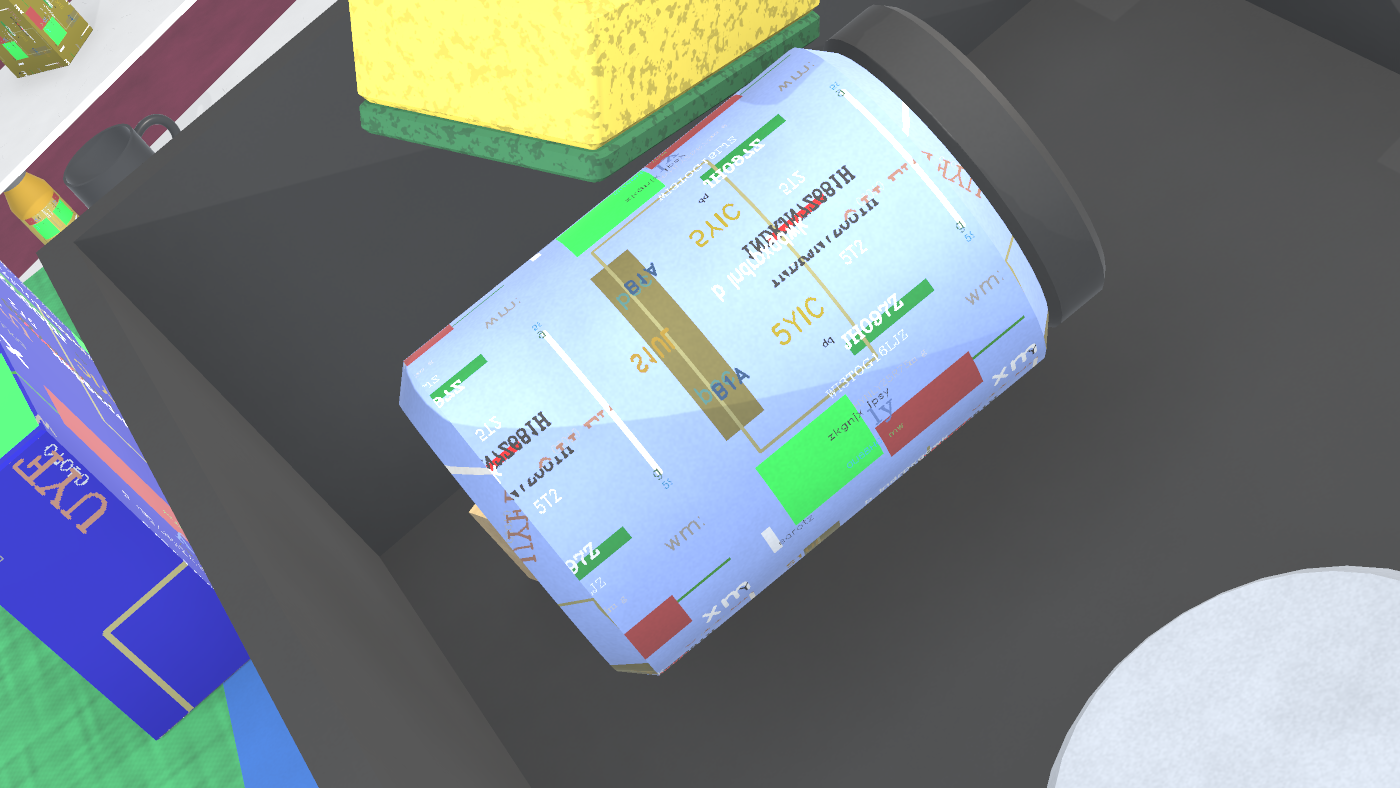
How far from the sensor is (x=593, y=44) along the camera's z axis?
43.3cm

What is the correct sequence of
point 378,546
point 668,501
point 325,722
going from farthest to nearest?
point 378,546, point 668,501, point 325,722

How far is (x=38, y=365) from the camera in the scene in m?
0.63

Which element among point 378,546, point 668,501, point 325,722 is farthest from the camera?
point 378,546

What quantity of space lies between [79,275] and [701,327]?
155 mm

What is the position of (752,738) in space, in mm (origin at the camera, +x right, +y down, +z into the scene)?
(11, 70, 497)

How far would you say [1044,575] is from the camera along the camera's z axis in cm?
48.4

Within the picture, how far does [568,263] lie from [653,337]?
0.03 metres

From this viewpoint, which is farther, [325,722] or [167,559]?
[167,559]

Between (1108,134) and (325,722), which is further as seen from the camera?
(1108,134)

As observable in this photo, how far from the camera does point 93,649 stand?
59.0 centimetres

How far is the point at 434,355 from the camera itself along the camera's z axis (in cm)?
46.8

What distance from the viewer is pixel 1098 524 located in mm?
486

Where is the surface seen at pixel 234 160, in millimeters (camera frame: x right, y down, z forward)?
(-104, -52, 545)

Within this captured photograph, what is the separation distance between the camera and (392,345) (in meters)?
0.58

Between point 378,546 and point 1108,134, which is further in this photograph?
point 378,546

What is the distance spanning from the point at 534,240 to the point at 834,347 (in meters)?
0.15

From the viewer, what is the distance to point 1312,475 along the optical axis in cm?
46.5

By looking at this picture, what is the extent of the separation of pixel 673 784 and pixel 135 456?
8.90 inches

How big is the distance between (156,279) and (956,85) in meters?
0.20

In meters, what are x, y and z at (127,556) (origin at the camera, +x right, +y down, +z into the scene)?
(-0.137, 0.039, 0.583)

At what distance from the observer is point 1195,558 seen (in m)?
0.47
